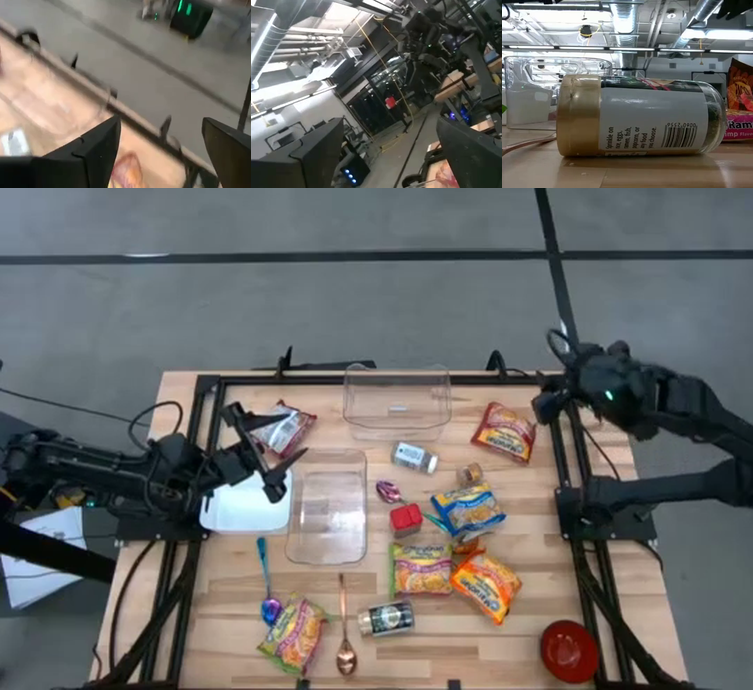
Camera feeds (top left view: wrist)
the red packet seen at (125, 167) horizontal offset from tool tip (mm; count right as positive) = -62
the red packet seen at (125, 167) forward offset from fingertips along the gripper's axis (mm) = 222
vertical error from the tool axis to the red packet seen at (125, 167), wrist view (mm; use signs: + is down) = 250
